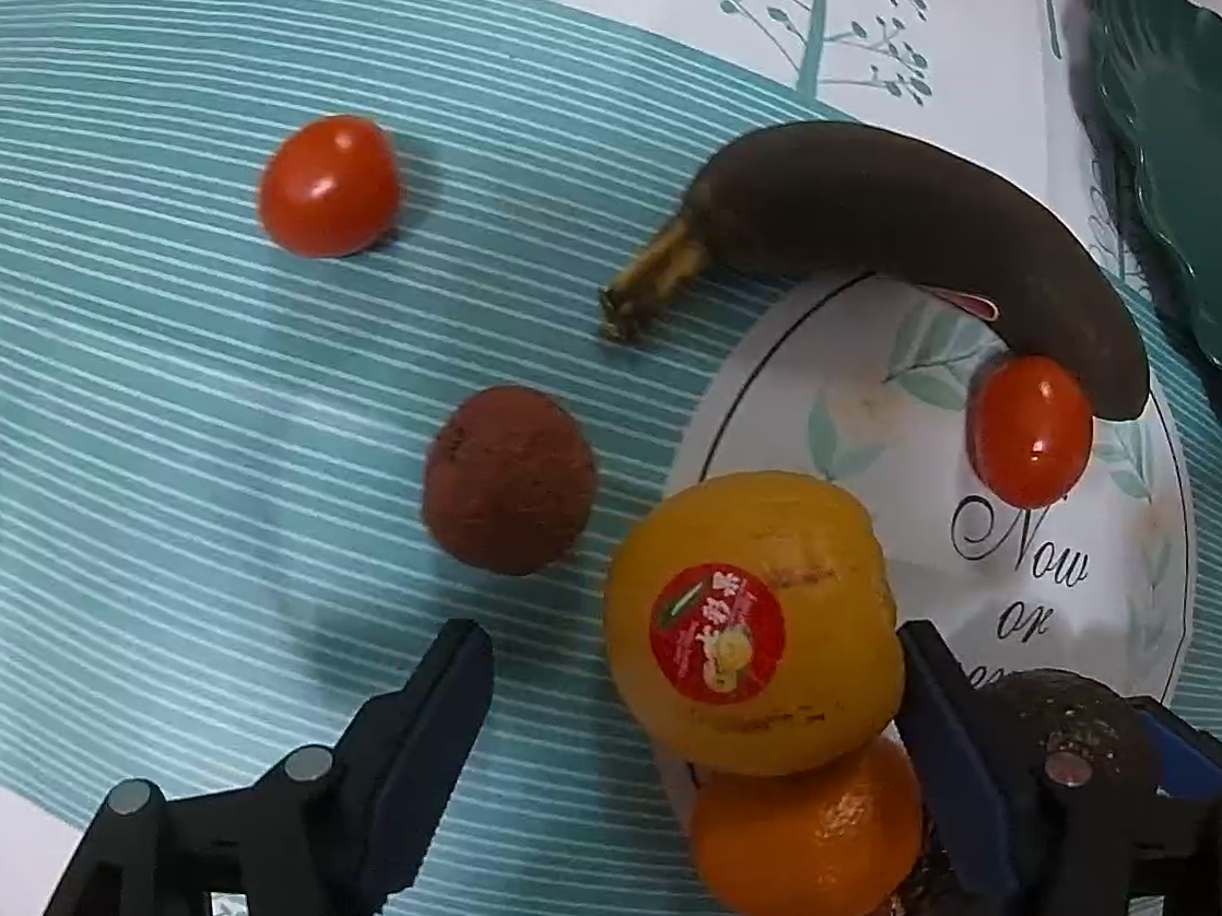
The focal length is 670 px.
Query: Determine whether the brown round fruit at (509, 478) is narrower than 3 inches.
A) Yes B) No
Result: A
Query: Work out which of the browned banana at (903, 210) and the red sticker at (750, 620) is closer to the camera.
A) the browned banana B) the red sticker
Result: B
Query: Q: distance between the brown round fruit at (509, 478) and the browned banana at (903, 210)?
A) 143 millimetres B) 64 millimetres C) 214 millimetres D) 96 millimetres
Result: D
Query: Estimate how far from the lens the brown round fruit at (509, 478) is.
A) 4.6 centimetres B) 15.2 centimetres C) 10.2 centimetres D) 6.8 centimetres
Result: C
